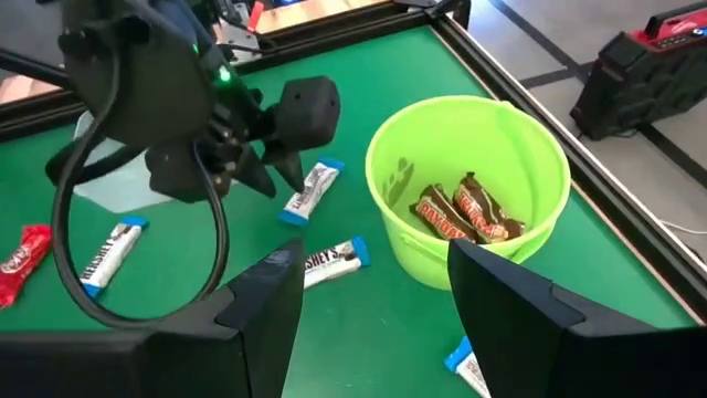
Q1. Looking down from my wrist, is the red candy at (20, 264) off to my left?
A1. Yep.

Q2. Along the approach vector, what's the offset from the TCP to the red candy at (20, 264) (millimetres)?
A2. 223

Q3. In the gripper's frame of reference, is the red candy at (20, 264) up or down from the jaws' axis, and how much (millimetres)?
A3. 138 down

